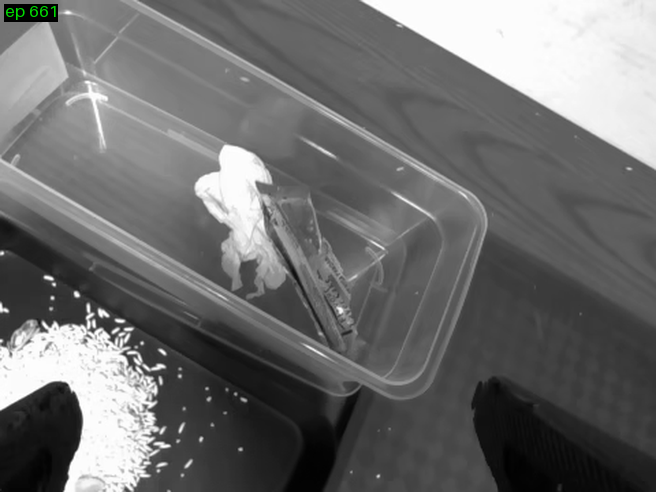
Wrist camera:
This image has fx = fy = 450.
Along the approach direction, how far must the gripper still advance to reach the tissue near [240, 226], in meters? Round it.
0.21 metres
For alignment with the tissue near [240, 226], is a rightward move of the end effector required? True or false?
False
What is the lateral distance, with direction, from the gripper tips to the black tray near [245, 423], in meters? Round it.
Left: 0.02 metres
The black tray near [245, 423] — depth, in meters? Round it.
0.29 metres
